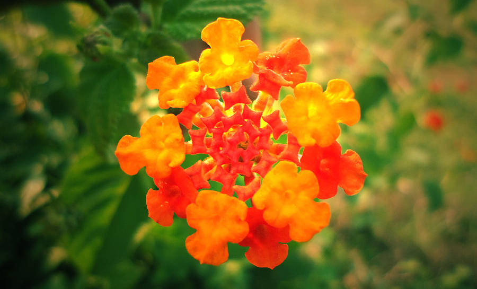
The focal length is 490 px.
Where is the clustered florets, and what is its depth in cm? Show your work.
Pixel: (245, 147)
Endpoints: (202, 31), (287, 253)
Span in the image = √((287 − 202)² + (253 − 31)²) = 238 px
Real span ≈ 3.0 cm
Depth = focal length × real span / span in the image = 490 × 3.0 / 238 = 6.2 cm
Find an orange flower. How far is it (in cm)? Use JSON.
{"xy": [320, 111], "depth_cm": 6.0}
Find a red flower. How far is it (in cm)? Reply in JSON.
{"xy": [334, 169], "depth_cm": 6.2}
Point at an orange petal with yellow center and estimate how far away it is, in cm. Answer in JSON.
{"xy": [292, 201], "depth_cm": 5.8}
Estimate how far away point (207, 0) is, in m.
0.081
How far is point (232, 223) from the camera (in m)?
0.058
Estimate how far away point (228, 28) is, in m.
0.064
